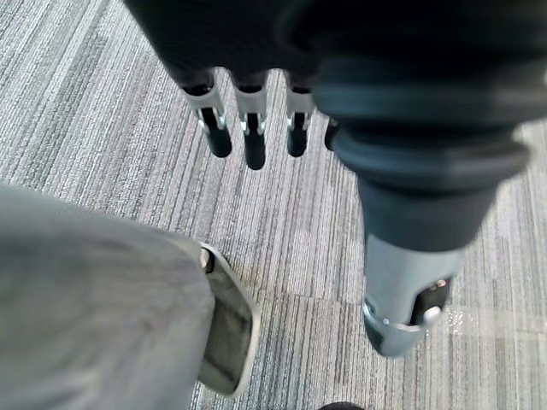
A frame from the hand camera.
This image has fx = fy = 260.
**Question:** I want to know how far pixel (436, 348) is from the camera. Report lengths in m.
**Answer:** 0.446 meters

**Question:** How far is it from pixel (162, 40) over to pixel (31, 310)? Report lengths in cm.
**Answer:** 12.9 centimeters

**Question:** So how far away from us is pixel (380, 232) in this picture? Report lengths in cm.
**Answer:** 5.6 centimeters

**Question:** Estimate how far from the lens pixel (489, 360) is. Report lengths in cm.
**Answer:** 47.1 centimeters

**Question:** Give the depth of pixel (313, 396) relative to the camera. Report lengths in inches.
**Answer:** 14.6 inches

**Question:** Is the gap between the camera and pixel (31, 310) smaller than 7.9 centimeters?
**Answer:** No

